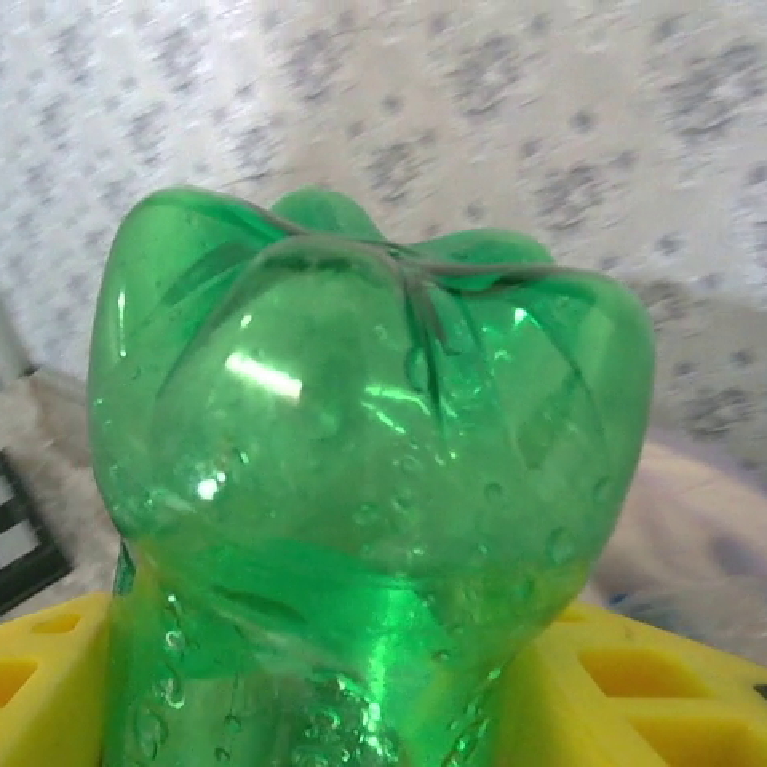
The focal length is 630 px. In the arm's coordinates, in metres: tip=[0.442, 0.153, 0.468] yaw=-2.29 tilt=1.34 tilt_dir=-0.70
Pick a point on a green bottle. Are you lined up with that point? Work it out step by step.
Green bottle: pixel (368, 480)
Going straight down, the gripper lands at: (304, 620)
Error right in the picture ≈ 0.010 m
Error up in the picture ≈ -0.010 m, ignoring height (the point only appears above the landing spot because of the viewpoint)
Picture right, in the arm's axes = (cos(yaw), sin(yaw)) = (cos(-2.29), sin(-2.29)) = (-0.659, -0.752)
Picture up, in the arm's axes = (-sin(yaw), cos(yaw)) = (0.752, -0.659)
Move = error right · picture right + error up · picture up = 0.010 · (-0.659, -0.752) + (-0.010) · (0.752, -0.659) = (-0.014, -0.001) m
Target = tip + move = (0.442, 0.153) + (-0.014, -0.001) = (0.428, 0.152) m
Distance to move = √((-0.014)² + (-0.001)²) = 0.014 m
Lined up (within 0.02 m)? 0.014 < 0.02, so yes
